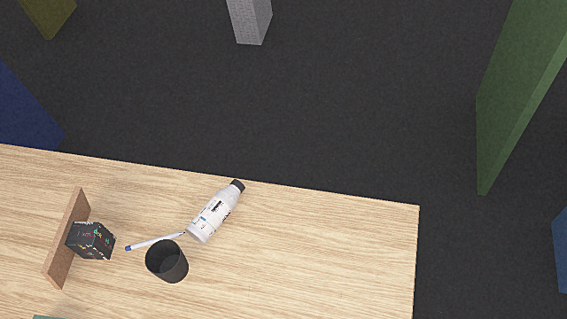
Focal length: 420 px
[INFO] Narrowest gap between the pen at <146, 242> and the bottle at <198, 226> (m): 0.014 m
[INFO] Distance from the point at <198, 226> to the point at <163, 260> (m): 0.096 m
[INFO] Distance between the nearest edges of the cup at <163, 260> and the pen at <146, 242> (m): 0.035 m
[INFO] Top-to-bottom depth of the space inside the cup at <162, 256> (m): 0.058 m
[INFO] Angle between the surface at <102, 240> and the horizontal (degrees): 90 degrees
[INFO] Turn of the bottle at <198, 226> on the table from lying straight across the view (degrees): 54 degrees
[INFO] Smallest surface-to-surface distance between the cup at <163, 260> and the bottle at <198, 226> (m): 0.034 m
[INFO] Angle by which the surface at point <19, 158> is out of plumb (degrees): 90 degrees
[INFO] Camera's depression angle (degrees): 55 degrees
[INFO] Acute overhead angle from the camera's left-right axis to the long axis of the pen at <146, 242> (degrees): 14 degrees
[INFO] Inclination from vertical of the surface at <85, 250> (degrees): 0 degrees
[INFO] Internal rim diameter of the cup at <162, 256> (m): 0.061 m
